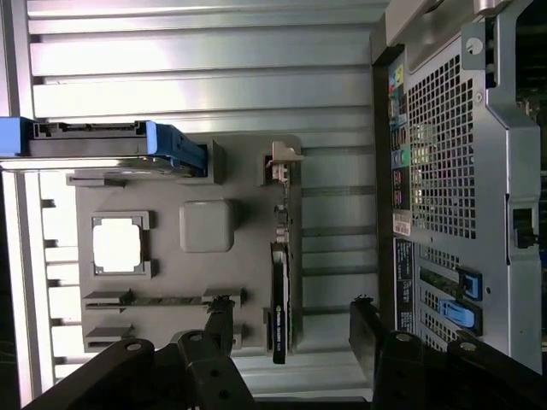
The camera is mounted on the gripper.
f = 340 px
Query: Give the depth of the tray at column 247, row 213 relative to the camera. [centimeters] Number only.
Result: 32.8
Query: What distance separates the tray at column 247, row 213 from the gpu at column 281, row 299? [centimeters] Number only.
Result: 10.2
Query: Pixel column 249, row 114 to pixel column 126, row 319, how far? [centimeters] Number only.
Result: 23.4
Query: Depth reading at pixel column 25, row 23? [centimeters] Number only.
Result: 32.7
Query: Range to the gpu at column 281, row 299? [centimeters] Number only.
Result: 25.5
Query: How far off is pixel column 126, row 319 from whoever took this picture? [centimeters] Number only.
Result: 32.9
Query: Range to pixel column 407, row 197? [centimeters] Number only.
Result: 28.5
